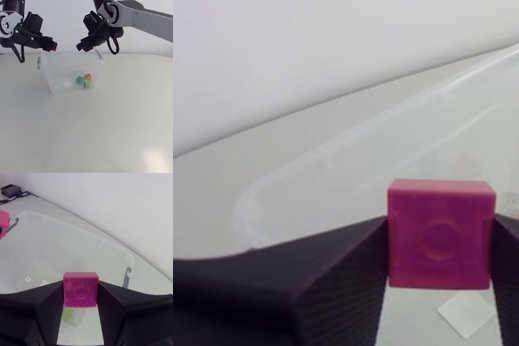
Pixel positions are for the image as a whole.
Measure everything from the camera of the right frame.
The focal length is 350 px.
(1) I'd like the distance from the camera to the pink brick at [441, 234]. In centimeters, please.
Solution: Close to 9.7 cm.
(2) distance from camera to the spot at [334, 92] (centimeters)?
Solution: 53.5 cm.
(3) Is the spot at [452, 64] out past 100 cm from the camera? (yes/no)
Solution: no
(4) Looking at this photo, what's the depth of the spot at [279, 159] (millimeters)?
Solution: Around 467 mm.
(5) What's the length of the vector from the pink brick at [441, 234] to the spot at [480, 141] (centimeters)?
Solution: Somewhere around 20.8 cm.
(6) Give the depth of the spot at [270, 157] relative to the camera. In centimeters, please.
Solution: Close to 47.3 cm.
